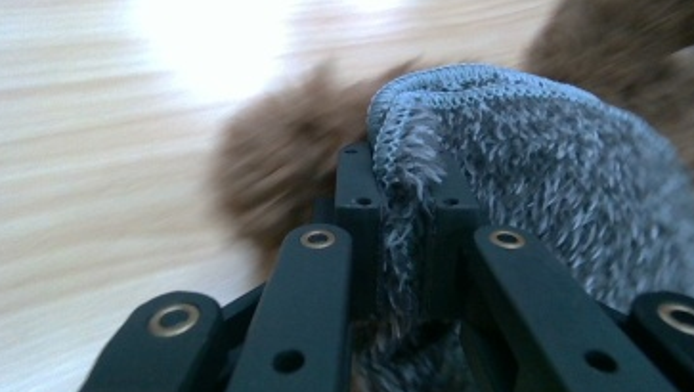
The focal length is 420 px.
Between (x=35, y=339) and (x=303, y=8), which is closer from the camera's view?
(x=35, y=339)

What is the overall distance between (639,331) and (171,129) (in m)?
0.220

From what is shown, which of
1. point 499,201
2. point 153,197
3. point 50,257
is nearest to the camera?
point 499,201

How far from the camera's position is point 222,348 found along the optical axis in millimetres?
63

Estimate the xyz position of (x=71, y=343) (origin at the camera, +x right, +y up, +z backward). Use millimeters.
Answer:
(-101, -54, -158)

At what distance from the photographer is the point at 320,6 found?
1.051 ft

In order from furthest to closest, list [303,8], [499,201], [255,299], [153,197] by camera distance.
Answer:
[303,8] > [153,197] > [499,201] > [255,299]

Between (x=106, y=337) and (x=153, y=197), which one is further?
(x=153, y=197)

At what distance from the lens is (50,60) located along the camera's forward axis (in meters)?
0.234

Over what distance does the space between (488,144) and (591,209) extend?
3.3 cm

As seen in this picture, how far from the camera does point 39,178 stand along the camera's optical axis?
19.2 centimetres

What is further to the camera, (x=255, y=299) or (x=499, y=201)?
(x=499, y=201)

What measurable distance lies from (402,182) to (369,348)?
1.54 inches

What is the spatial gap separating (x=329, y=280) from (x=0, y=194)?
0.624 feet

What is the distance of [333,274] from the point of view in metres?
0.067

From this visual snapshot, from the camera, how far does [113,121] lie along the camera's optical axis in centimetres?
21.9

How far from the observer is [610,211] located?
110 millimetres

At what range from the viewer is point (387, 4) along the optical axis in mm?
343

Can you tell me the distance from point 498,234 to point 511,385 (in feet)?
0.085

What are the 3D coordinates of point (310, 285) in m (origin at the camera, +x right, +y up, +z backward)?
(-0.006, -0.014, -0.065)

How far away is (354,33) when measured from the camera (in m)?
0.309

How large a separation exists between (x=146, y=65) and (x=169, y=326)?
0.227 m

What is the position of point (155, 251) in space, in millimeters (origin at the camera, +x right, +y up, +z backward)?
(-83, -24, -184)
